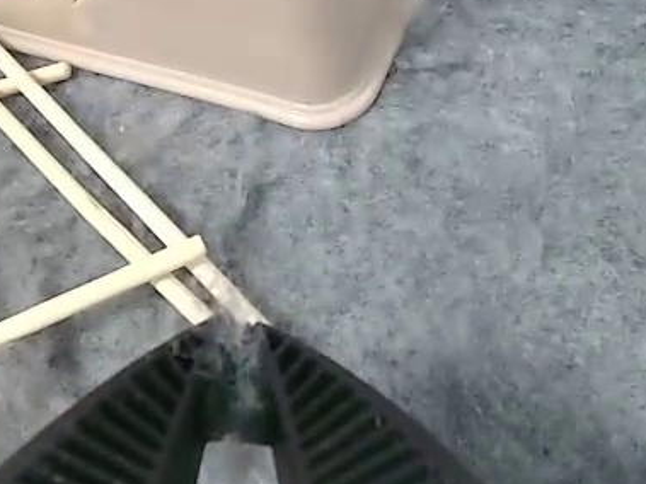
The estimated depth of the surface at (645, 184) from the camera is 0.191 m.
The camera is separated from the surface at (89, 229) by 0.206 m.
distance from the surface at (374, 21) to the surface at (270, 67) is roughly 0.032 m
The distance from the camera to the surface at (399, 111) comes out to 0.210 m.
